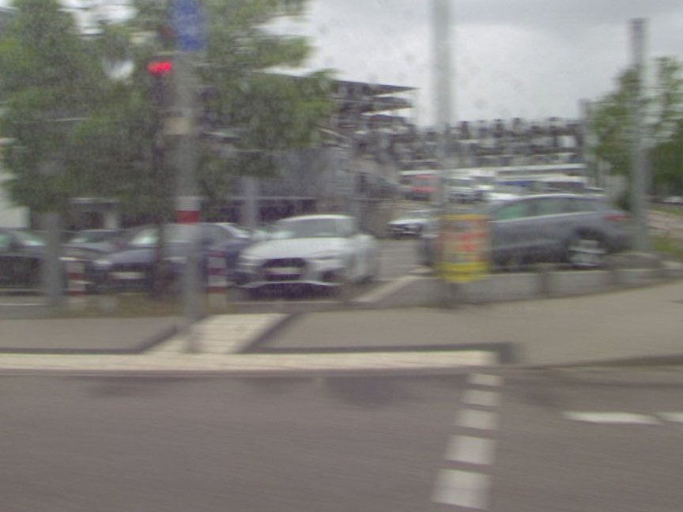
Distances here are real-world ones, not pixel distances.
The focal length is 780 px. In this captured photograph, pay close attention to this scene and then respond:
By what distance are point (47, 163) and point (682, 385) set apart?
27.3 feet

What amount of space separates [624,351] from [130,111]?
6412mm

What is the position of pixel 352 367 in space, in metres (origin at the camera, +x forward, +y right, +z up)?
(7.74, 0.09, -1.05)

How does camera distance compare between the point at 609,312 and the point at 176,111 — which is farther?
the point at 609,312

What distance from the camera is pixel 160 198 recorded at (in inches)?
418

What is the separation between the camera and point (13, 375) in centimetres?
744

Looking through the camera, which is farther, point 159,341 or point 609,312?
point 609,312

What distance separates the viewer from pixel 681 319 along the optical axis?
10114 millimetres

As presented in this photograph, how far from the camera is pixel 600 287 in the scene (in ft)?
43.7

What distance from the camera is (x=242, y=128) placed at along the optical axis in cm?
1122

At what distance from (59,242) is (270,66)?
4.79m

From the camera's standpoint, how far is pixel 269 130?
33.6ft

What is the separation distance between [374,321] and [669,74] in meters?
25.9

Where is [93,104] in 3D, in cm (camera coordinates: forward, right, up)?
(1168, -386, 227)

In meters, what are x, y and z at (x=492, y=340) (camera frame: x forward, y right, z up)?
(8.83, 1.64, -0.88)

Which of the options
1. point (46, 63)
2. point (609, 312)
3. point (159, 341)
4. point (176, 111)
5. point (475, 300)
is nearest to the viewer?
point (176, 111)

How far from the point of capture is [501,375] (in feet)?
24.1

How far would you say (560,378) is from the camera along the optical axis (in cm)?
724

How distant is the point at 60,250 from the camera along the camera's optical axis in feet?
42.8

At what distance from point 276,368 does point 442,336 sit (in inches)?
88.2

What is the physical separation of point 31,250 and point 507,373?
1131cm

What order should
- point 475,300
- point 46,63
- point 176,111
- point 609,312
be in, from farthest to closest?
point 475,300 → point 609,312 → point 46,63 → point 176,111

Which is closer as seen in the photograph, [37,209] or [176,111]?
[176,111]
